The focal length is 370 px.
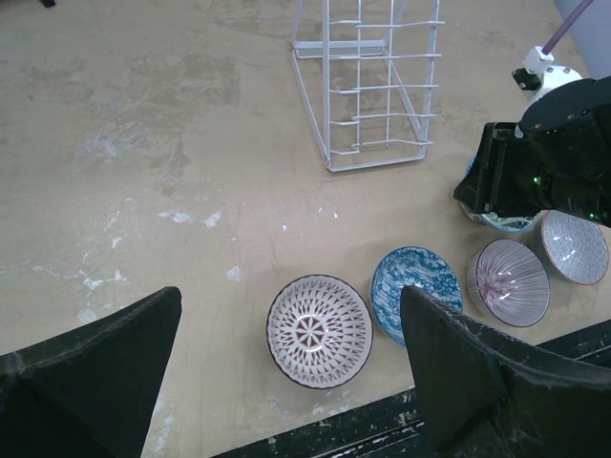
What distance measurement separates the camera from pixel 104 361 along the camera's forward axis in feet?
0.303

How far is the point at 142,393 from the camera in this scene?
4.46 inches

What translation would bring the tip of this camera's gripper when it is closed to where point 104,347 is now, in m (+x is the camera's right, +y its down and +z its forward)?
(-0.043, 0.004, -0.056)

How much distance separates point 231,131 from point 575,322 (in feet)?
1.864

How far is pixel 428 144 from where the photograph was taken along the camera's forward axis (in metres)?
0.514

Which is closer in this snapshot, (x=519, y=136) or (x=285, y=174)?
(x=519, y=136)

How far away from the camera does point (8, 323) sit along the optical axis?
1.173ft

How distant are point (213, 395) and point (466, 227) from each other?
1.333 feet

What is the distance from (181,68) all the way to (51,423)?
1.659ft

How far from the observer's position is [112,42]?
47.5cm

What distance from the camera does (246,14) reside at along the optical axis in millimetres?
548

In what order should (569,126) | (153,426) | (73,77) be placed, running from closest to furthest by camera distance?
(569,126) < (153,426) < (73,77)

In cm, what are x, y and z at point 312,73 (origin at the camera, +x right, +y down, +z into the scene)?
(0.3, -23.5, 54.8)

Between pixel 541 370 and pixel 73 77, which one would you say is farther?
pixel 73 77

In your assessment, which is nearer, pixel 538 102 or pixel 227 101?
pixel 538 102

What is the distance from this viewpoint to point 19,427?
0.066m

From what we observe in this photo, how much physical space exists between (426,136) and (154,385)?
51.7 centimetres

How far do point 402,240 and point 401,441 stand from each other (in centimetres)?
24.5

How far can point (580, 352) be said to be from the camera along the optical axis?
534mm

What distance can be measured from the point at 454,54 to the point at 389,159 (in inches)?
10.69

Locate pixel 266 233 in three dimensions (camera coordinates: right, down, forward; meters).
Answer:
(-0.053, 0.001, 0.457)

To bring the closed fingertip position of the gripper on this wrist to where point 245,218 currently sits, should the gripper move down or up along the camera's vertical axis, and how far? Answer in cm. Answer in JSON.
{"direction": "up", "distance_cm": 4.2}

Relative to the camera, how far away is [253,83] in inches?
20.30

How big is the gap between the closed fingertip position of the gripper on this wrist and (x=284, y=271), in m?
0.302

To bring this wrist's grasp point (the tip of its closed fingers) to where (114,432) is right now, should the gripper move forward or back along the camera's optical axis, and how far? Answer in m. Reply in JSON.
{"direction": "back", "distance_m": 0.051}

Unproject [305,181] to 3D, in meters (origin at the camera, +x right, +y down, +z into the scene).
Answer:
(-0.007, -0.067, 0.492)

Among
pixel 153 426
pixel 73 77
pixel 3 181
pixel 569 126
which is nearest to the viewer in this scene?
pixel 569 126
